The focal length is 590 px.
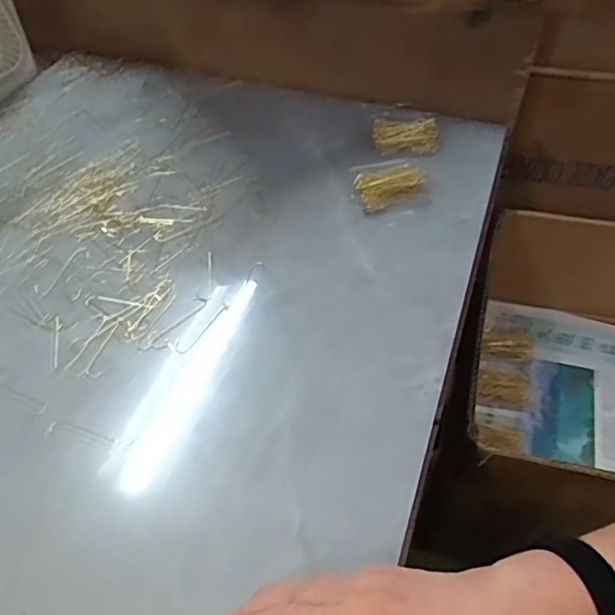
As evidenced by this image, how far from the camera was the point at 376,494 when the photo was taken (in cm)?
39.7

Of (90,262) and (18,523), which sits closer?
(18,523)

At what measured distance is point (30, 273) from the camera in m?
0.539

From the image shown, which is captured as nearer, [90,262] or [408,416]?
[408,416]

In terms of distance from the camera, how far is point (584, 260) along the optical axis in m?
0.732

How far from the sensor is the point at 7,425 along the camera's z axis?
434 mm

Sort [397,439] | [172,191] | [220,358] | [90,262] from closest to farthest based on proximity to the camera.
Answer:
[397,439] < [220,358] < [90,262] < [172,191]

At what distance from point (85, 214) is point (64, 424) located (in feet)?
0.830

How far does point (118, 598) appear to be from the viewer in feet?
1.159

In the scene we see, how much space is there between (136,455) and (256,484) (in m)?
0.087

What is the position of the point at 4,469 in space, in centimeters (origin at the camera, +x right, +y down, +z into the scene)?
(-21.0, 11.2, 40.8)

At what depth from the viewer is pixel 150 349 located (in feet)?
1.581

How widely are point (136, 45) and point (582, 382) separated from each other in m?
0.795

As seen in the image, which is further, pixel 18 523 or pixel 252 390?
pixel 252 390

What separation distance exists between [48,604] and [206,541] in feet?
0.319

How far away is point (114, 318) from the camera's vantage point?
50.3cm

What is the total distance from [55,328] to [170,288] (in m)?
0.101

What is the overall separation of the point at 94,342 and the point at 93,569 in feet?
0.615

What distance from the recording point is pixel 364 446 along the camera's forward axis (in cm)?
42.7

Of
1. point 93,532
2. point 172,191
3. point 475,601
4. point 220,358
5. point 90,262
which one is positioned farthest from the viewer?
point 172,191

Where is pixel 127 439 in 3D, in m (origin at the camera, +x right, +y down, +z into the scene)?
(-0.128, 0.094, 0.420)

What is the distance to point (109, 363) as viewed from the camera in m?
0.469

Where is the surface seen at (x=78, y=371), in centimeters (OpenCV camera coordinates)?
(-18.1, 5.1, 46.6)
